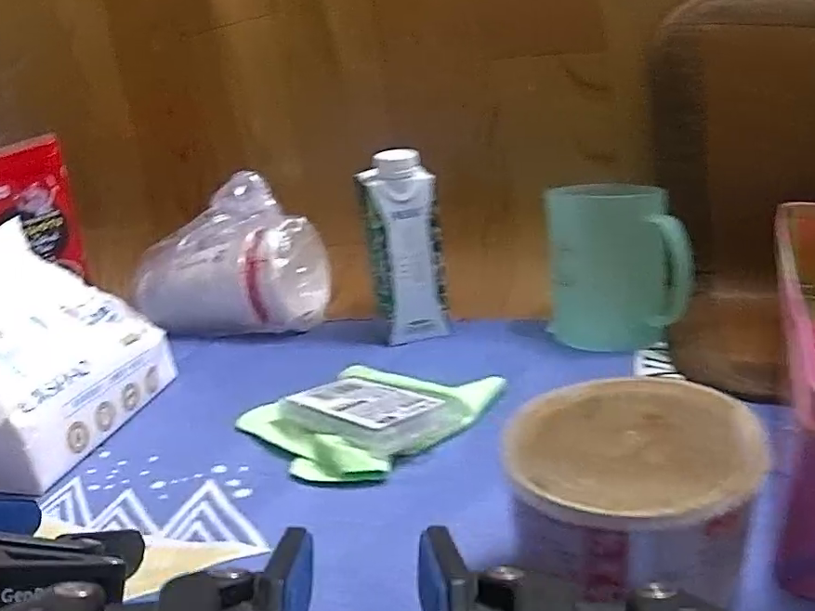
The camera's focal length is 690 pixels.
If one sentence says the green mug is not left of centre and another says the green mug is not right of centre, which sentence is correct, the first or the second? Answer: The first.
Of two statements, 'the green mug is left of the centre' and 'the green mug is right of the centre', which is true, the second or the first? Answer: The second.
